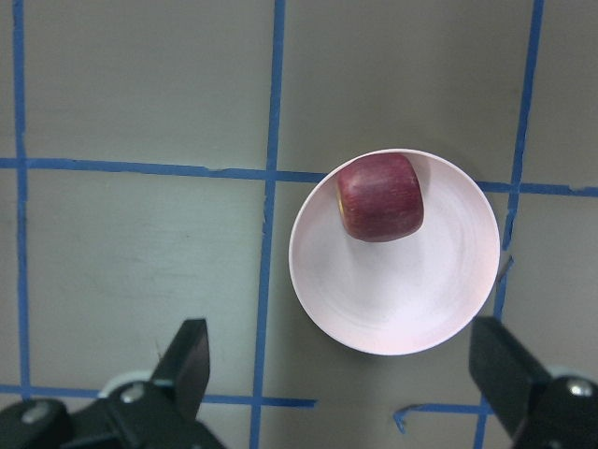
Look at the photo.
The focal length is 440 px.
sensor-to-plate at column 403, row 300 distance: 0.438m
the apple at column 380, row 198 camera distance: 0.347m
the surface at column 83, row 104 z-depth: 0.408m
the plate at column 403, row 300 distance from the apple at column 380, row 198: 0.138m
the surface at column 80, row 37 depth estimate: 0.399m
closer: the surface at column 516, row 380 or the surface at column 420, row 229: The surface at column 516, row 380
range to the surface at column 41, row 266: 0.429m
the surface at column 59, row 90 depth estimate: 0.406m
